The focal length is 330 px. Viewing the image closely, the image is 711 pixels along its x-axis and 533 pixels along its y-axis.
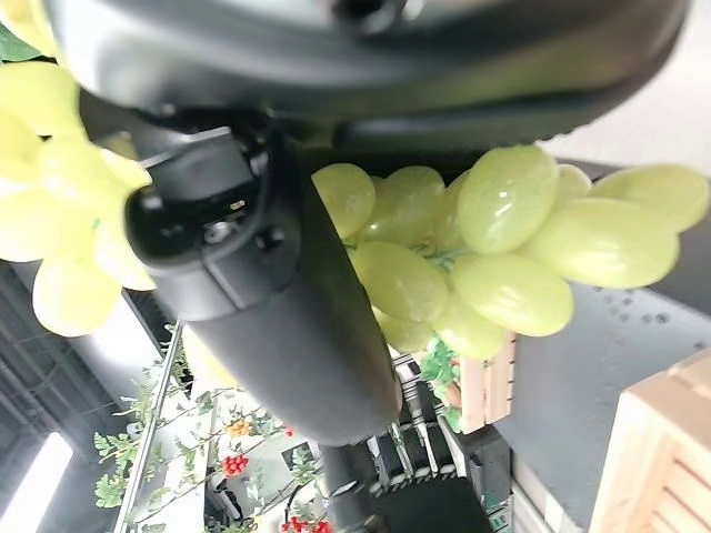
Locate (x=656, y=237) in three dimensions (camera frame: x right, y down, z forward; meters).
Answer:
(0.064, -0.009, 0.071)

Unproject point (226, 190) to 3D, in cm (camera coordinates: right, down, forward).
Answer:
(-1.9, -1.3, 5.1)

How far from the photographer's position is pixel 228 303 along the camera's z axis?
5.3 cm

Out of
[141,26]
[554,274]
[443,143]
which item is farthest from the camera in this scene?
[554,274]

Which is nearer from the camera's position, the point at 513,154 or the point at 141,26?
the point at 141,26

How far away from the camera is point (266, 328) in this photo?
0.184ft

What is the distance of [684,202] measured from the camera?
0.259 feet

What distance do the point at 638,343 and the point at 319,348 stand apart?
1.855 ft

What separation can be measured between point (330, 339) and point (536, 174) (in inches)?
2.28

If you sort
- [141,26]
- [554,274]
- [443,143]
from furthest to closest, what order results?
[554,274], [443,143], [141,26]

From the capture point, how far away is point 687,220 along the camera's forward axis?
8.1 centimetres

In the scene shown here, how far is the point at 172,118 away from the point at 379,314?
6.7 centimetres

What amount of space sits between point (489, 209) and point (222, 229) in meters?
0.060

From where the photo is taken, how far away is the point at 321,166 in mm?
88

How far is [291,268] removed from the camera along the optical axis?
53 millimetres

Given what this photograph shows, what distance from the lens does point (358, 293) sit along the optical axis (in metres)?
0.069

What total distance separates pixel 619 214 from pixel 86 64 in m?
0.099

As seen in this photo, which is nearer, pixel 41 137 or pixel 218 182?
pixel 218 182

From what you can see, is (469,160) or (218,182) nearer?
(218,182)

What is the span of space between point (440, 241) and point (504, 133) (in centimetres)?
4.2

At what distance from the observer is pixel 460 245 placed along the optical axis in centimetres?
9.3

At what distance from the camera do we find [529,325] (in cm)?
8.6

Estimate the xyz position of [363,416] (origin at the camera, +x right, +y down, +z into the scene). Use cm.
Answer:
(0.2, 3.2, 7.6)
